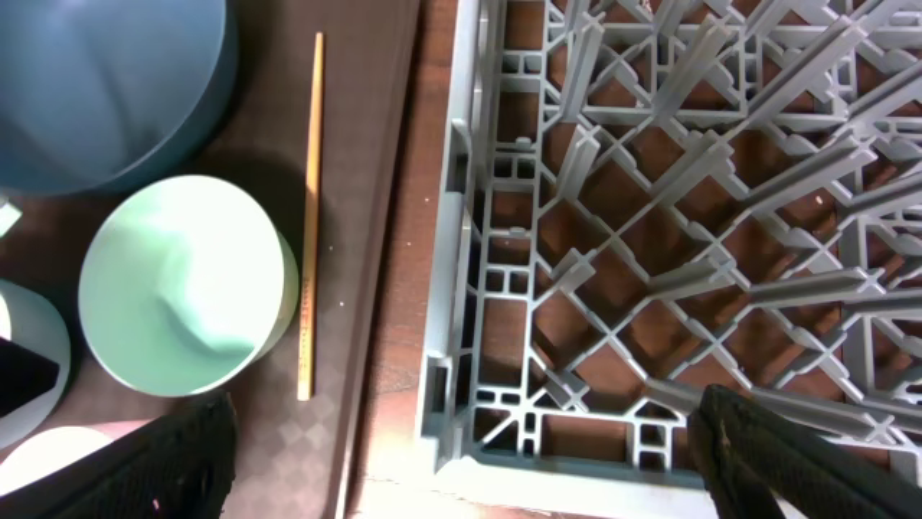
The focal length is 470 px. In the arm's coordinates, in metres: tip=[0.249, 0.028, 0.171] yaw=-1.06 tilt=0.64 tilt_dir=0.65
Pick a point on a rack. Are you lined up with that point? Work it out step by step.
Rack: pixel (677, 216)
Where the gripper would land, going straight down: (489, 382)
Offset right in the image ≈ 0.105 m
Offset up in the image ≈ 0.090 m
Image right, in the arm's axes = (cos(yaw), sin(yaw)) = (cos(-1.06), sin(-1.06)) = (0.489, -0.872)
Image up, in the arm's axes = (-sin(yaw), cos(yaw)) = (0.872, 0.489)
Move = offset right × image right + offset up × image up = 0.105 × (0.489, -0.872) + 0.090 × (0.872, 0.489) = (0.130, -0.048) m
New position = tip + move = (0.249, 0.028) + (0.130, -0.048) = (0.379, -0.020) m
Length of the move = √(0.130² + (-0.048)²) = 0.139 m
Lined up (within 0.02 m)? 0.139 ≥ 0.02, so no
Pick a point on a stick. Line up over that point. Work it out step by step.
Stick: pixel (310, 216)
Where the gripper would land, going straight down: (489, 382)
Offset right in the image ≈ -0.111 m
Offset up in the image ≈ 0.098 m
Image right, in the arm's axes = (cos(yaw), sin(yaw)) = (cos(-1.06), sin(-1.06)) = (0.489, -0.872)
Image up, in the arm's axes = (-sin(yaw), cos(yaw)) = (0.872, 0.489)
Move = offset right × image right + offset up × image up = -0.111 × (0.489, -0.872) + 0.098 × (0.872, 0.489) = (0.031, 0.145) m
New position = tip + move = (0.249, 0.028) + (0.031, 0.145) = (0.280, 0.173) m
Length of the move = √(0.031² + 0.145²) = 0.148 m
Lined up before the move (within 0.02 m)? 0.148 ≥ 0.02, so no
